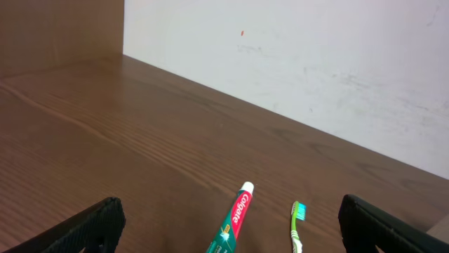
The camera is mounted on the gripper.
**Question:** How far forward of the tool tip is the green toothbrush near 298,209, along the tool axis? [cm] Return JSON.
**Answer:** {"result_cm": 17.3}

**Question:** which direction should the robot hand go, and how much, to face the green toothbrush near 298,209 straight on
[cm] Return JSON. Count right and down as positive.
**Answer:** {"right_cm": 10.6, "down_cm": 18.1}

